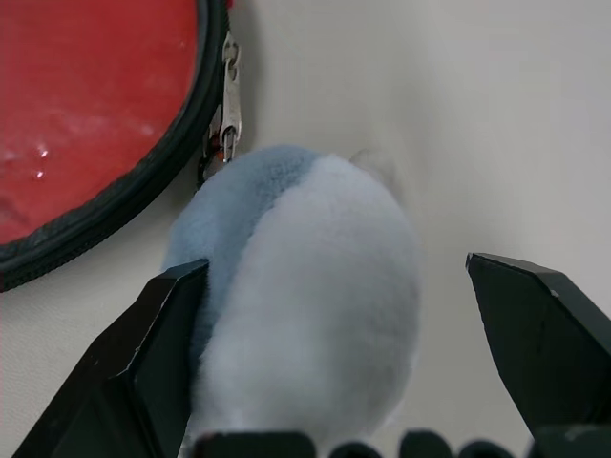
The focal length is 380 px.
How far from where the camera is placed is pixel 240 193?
0.314 ft

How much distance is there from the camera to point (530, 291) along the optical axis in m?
0.076

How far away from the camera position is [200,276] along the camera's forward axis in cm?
8.6

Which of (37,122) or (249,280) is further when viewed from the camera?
(37,122)

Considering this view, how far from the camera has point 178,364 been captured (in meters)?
0.075

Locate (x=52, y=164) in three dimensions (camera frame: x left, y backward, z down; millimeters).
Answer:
(78, -118, -20)

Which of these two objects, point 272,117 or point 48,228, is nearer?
point 48,228

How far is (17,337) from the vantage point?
0.399 feet

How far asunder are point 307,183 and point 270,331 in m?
0.036

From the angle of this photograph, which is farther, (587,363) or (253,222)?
(253,222)

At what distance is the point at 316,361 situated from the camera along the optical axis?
0.254ft

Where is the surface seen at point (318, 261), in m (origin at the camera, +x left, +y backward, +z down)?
(-0.004, -0.084, 0.007)

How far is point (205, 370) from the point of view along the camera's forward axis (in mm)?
78

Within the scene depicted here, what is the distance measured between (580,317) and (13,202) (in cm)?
14.7

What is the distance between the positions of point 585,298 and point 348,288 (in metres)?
0.045

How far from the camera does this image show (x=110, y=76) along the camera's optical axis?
4.94 inches

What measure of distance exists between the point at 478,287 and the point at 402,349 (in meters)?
0.030

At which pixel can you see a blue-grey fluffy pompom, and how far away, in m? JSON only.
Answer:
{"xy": [305, 297], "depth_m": 0.081}
